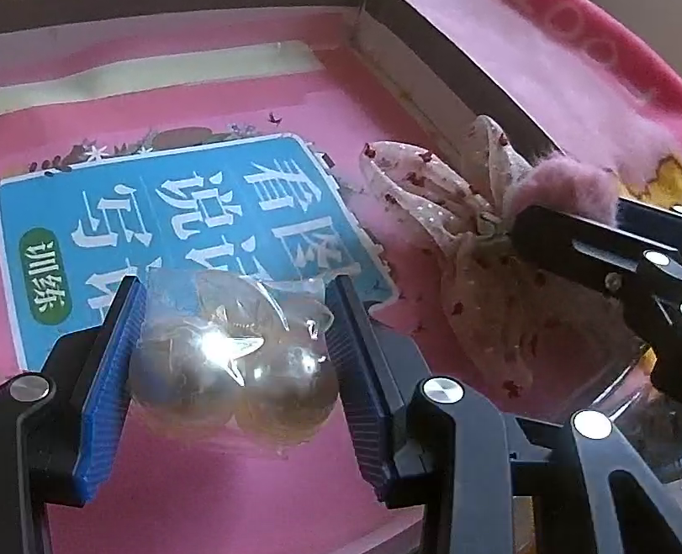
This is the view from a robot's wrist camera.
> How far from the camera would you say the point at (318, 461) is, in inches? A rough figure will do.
6 in from the camera.
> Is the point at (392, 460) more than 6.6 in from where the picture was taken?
no
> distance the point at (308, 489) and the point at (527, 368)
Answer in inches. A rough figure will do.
roughly 3 in
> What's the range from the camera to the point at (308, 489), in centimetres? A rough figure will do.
Close to 14 cm.
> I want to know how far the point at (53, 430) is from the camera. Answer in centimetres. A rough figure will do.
That's 7 cm.
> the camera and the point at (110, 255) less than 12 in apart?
yes
